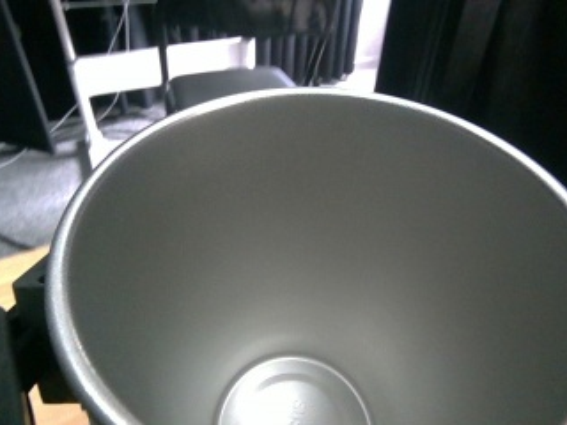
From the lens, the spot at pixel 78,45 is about 167cm away.
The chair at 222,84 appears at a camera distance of 114cm.
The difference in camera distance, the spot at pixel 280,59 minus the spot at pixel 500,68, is 73cm.
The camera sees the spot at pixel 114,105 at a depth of 188cm.
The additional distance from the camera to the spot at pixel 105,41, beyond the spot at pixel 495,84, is 35cm.
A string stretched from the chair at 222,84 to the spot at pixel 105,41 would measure 93cm.
